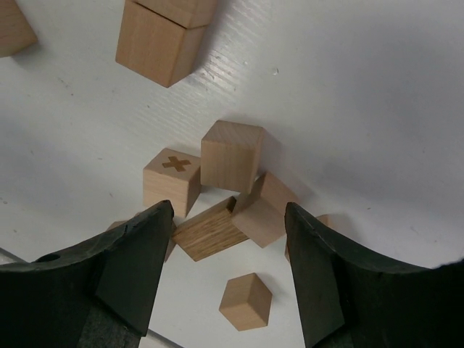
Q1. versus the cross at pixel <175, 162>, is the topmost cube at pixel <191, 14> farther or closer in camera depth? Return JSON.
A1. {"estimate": "closer"}

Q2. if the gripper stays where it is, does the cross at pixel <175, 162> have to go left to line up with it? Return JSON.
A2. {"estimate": false}

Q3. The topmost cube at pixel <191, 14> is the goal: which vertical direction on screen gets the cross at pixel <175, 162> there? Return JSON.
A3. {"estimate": "up"}

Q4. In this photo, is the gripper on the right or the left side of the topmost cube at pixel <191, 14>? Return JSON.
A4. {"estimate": "right"}

